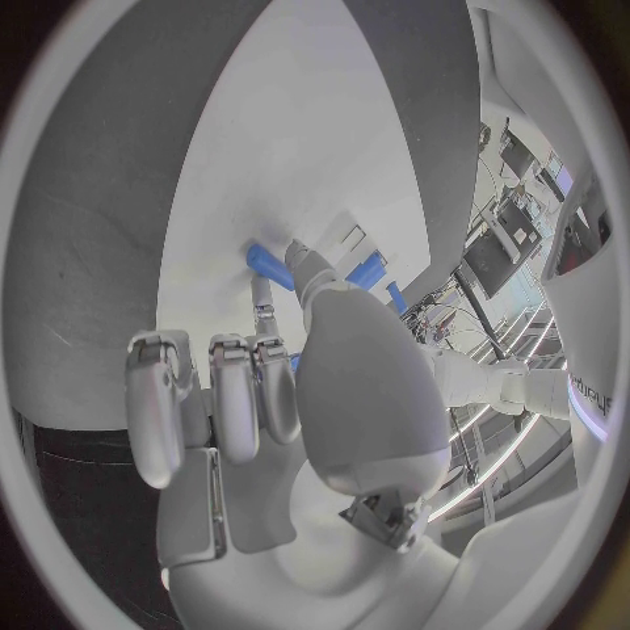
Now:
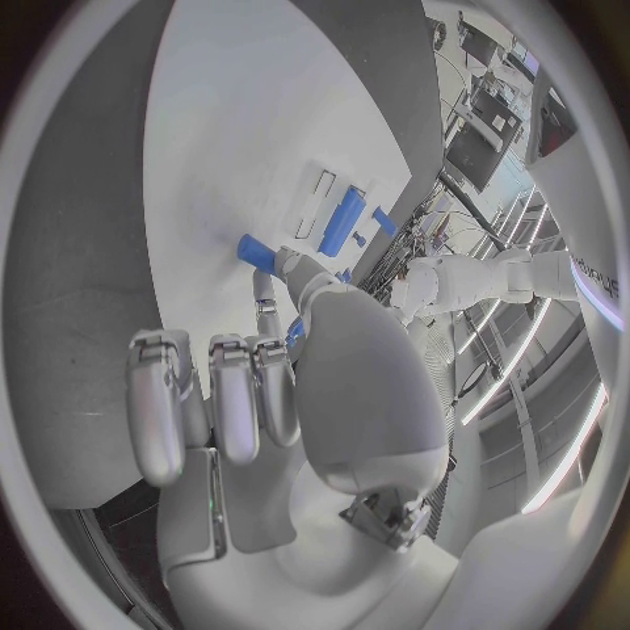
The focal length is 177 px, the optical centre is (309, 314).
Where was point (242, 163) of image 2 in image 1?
[285, 180]
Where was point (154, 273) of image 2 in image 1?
[167, 241]
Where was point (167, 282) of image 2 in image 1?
[177, 257]
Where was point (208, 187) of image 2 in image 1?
[247, 186]
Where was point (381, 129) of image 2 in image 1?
[415, 207]
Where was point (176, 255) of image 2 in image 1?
[195, 235]
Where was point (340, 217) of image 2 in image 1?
[359, 276]
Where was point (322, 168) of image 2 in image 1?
[355, 222]
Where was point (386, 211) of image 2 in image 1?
[400, 288]
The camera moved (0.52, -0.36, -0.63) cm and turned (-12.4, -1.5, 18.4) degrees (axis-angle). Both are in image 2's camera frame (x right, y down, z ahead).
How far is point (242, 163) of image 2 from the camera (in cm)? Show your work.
Same point in image 1: (285, 180)
Lens distortion: too large to triangulate
Depth ≈ 8.6 cm
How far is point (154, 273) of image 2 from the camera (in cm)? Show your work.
Same point in image 1: (167, 241)
Lens distortion: too large to triangulate
Depth ≈ 8.6 cm
